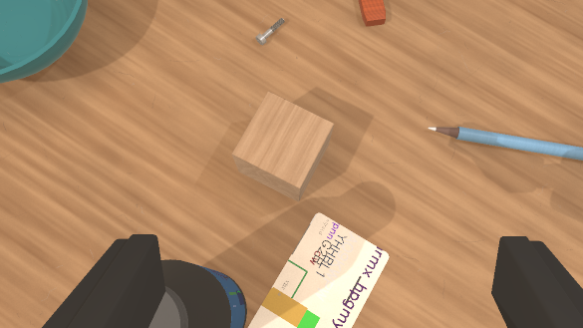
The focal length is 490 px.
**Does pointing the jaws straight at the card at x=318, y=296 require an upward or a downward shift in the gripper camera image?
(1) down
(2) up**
1

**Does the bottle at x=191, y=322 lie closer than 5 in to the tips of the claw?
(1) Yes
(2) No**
1

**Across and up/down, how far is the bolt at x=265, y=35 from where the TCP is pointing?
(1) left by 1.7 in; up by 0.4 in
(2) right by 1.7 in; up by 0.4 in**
1

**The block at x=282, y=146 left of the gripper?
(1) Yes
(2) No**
1

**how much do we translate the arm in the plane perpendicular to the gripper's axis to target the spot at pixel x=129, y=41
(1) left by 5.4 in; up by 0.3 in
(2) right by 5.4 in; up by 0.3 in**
1

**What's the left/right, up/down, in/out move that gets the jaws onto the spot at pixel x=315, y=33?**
left by 0.4 in; up by 0.4 in; forward by 10.4 in

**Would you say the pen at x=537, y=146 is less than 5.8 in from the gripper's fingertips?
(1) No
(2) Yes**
1

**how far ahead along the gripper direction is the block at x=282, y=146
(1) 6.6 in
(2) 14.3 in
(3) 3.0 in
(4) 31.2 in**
1

